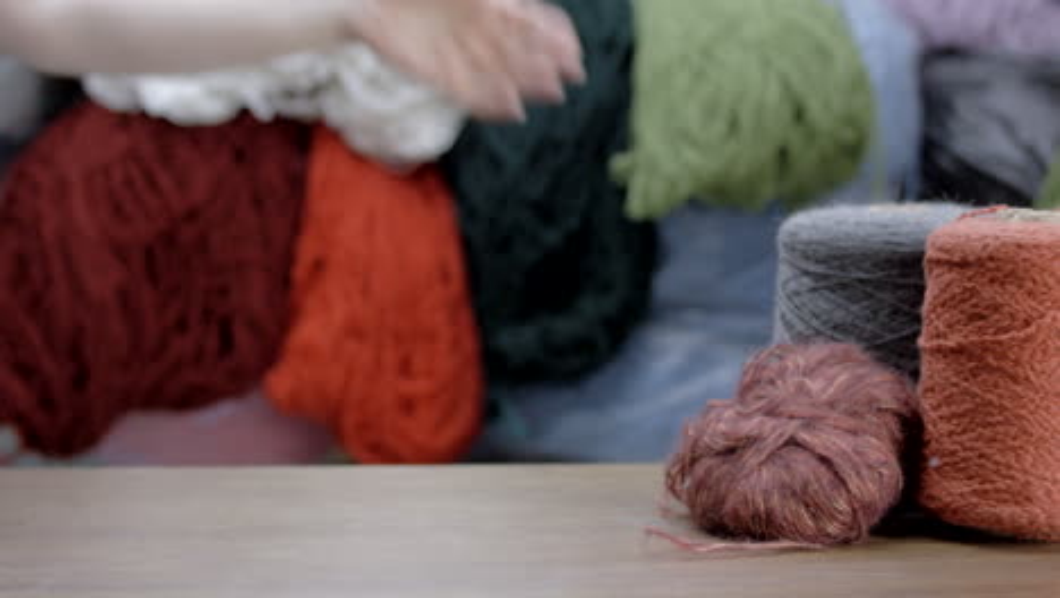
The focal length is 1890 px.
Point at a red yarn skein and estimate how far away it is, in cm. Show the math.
Pixel: (798, 449)
Opposite edges: (682, 501), (913, 395)
Apparent size = sqrt((913 - 682)^2 + (501 - 395)^2) = 254 px
Actual size: about 12.0 cm
Depth = focal length * actual size / apparent size = 1890 * 12.0 / 254 = 89.3 cm
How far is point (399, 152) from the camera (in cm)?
125.1
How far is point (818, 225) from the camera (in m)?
0.99
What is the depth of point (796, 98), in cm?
126.0
